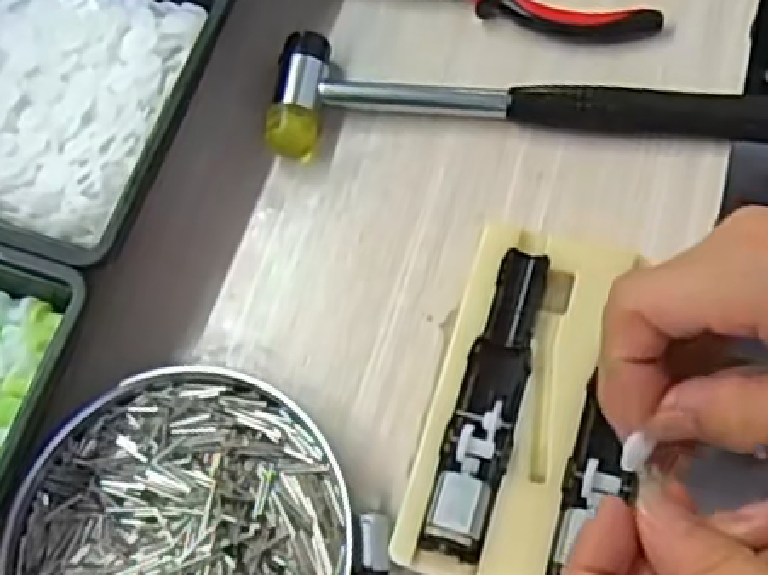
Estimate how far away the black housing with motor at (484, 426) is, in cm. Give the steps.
Endpoints: (531, 253), (447, 556)
Actual size: about 12.0 cm
Size in pixels = sqrt((531 - 447)^2 + (556 - 253)^2) = 314 px
Focal length: about 970 px
Distance from the camera = focal length * actual size / size in pixels = 970 * 12.0 / 314 = 37.1 cm
